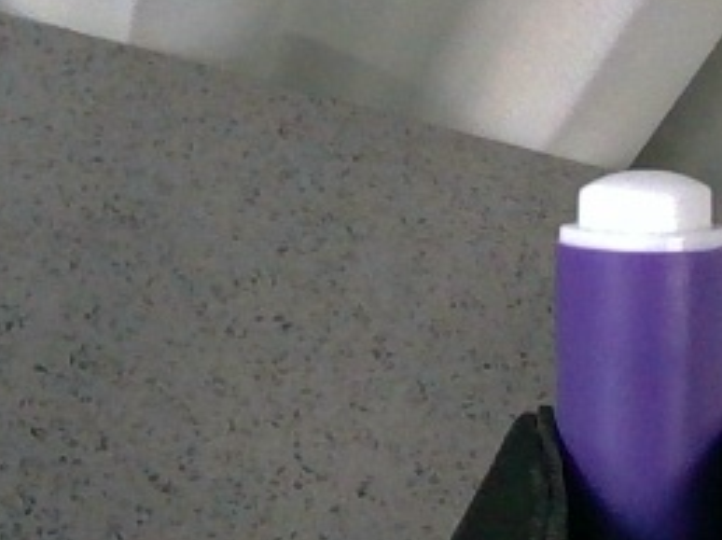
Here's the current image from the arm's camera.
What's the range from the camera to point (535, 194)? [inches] It's 15.8 inches away.
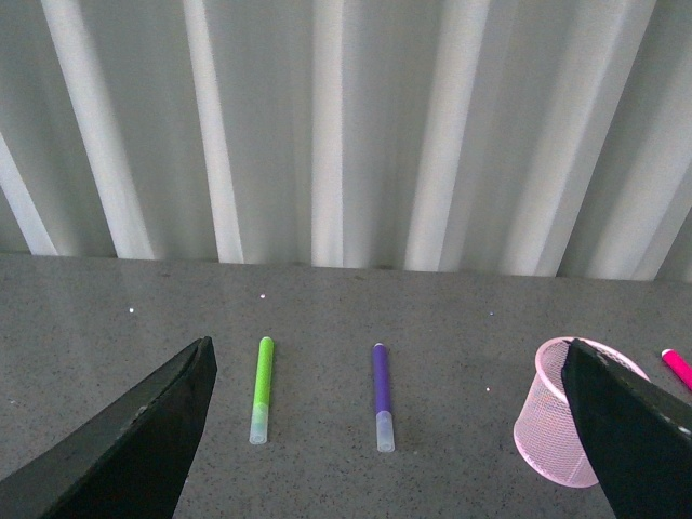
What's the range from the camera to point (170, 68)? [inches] It's 21.5 inches away.
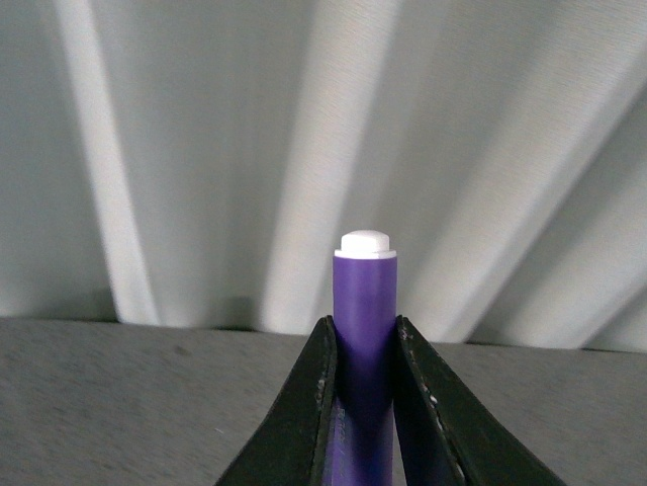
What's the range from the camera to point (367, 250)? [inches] It's 3.5 inches away.
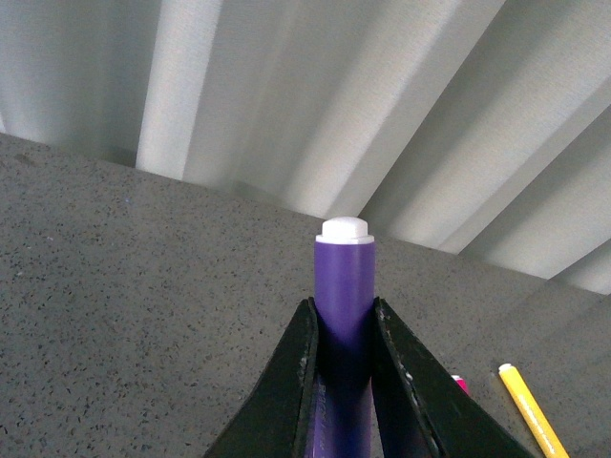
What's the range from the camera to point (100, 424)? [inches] It's 8.0 inches away.
